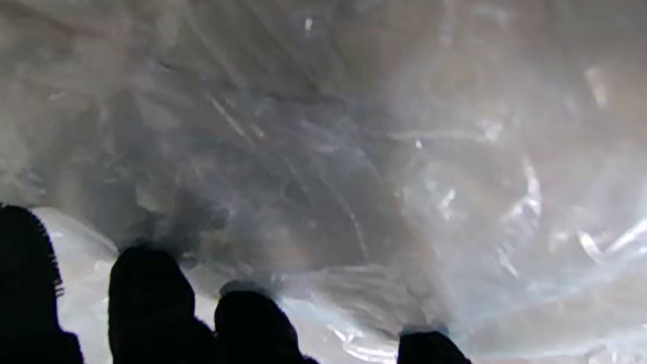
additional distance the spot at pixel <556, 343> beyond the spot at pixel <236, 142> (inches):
1.7
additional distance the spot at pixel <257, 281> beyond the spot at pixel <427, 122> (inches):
1.4
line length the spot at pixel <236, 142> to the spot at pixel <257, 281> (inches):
1.5
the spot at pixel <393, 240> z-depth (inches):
4.6
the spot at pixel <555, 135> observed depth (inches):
3.7
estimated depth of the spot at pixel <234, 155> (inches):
4.1
